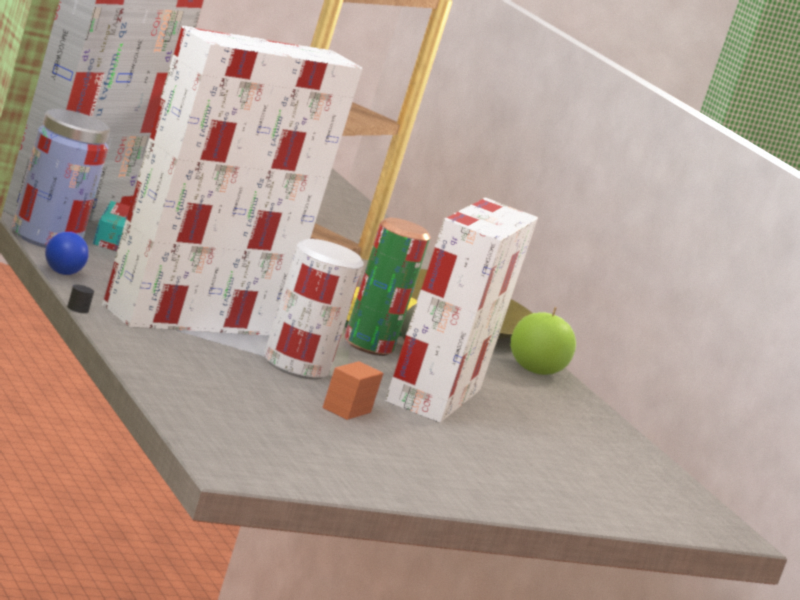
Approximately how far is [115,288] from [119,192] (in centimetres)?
32.4

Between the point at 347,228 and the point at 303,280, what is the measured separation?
0.633m

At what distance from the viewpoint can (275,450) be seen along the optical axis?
6.611 ft

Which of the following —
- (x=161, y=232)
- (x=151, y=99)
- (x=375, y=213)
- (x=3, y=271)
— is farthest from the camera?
(x=3, y=271)

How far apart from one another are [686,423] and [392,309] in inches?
18.78

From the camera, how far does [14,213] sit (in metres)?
2.442

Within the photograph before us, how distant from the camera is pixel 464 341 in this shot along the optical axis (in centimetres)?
220.1

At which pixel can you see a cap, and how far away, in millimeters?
(80, 299), 2203 millimeters

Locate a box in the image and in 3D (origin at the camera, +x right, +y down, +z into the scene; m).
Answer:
[229, 182], at (-0.162, -0.112, 2.213)

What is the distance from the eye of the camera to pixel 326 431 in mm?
2102

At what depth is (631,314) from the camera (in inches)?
109.94

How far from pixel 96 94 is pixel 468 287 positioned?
494mm

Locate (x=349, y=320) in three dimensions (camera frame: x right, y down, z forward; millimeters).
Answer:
(-52, 21, 2377)

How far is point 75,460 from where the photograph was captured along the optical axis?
4.250 m

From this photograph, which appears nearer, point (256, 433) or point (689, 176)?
point (256, 433)

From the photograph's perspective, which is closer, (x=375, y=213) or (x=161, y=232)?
(x=161, y=232)

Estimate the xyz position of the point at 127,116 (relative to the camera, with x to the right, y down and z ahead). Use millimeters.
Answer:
(-292, -197, 2493)

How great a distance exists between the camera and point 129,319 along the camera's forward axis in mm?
2211

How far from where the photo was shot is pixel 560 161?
9.792 ft
